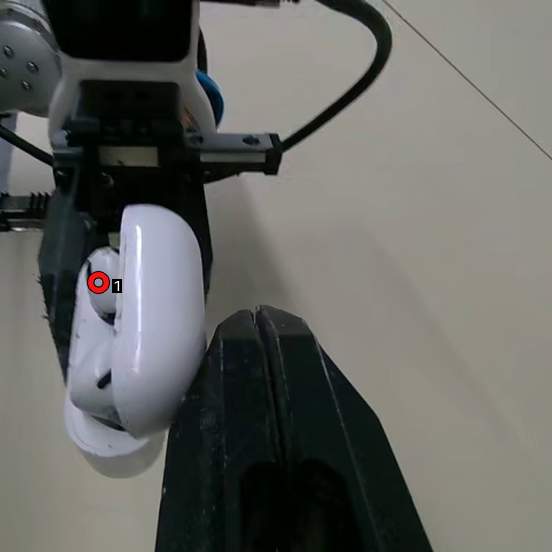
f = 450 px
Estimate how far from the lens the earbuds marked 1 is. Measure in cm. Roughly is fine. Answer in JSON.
{"value_cm": 9}

